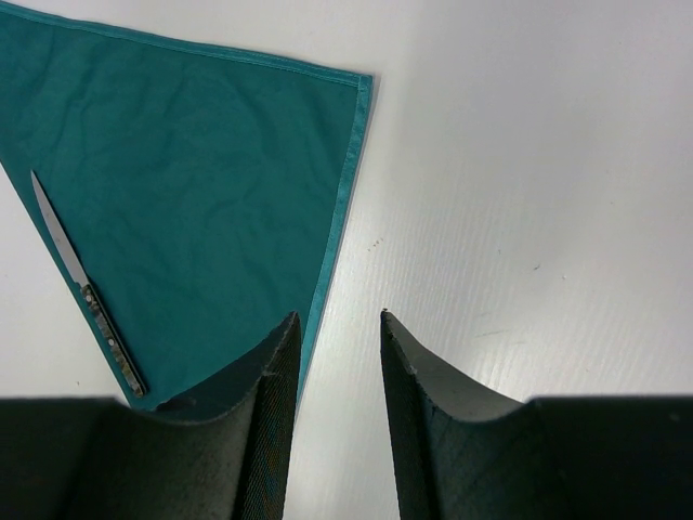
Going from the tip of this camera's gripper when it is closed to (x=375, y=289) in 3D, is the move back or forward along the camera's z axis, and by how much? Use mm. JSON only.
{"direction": "forward", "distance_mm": 155}

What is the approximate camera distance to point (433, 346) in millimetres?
297

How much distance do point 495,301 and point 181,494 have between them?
0.259m

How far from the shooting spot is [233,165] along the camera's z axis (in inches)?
12.74

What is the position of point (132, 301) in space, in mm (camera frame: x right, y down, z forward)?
(-191, 37, 380)

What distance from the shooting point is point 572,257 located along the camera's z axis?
0.852 feet

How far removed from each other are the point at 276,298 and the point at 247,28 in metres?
0.200

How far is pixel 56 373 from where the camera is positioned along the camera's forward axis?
0.431 metres

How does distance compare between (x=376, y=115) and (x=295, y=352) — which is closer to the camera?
(x=295, y=352)

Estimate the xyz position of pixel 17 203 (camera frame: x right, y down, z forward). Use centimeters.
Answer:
(-32.0, -5.7, 41.0)

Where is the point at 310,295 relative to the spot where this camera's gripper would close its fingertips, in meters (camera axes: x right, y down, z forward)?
(-0.024, 0.005, 0.172)

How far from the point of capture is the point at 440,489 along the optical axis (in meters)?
0.063

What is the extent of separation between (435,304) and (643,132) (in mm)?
158

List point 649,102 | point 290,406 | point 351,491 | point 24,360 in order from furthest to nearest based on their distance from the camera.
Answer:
1. point 24,360
2. point 351,491
3. point 649,102
4. point 290,406

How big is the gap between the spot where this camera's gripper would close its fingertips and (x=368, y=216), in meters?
0.158

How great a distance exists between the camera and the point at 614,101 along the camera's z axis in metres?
0.240

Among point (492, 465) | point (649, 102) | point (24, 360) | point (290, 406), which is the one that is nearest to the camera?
point (492, 465)

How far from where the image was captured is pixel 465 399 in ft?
0.250

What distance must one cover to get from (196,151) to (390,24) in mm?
172

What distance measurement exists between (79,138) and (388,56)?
0.279 meters

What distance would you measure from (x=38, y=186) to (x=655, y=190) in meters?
0.492

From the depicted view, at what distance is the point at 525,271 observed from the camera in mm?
270

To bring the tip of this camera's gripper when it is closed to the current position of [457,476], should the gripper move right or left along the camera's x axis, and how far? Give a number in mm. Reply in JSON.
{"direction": "right", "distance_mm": 17}

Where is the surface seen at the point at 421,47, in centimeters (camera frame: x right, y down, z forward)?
(4.9, -13.6, 26.8)

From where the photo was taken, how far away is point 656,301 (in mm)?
249

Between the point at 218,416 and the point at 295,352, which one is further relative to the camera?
the point at 295,352
